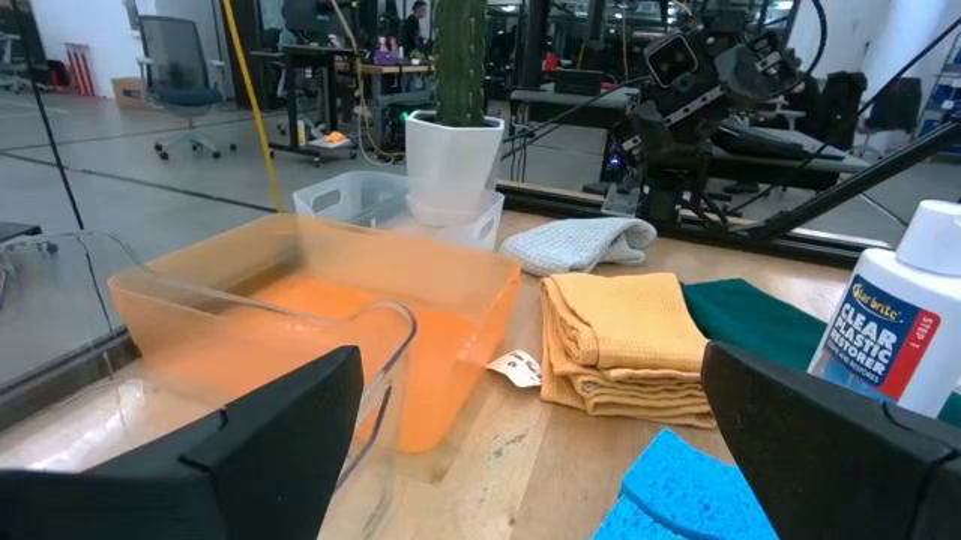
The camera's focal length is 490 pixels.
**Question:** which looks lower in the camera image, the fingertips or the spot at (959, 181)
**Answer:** The fingertips

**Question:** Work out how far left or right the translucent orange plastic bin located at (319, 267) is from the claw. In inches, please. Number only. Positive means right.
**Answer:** -7.0

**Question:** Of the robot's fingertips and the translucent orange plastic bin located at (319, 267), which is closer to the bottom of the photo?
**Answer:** The robot's fingertips

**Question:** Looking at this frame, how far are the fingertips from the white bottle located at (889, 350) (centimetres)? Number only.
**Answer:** 22.9

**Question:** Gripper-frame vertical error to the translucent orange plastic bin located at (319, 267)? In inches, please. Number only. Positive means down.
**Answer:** 4.1

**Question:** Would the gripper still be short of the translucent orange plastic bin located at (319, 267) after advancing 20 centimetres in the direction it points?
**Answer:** Yes

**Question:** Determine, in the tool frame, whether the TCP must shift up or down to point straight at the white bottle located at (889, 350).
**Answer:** down

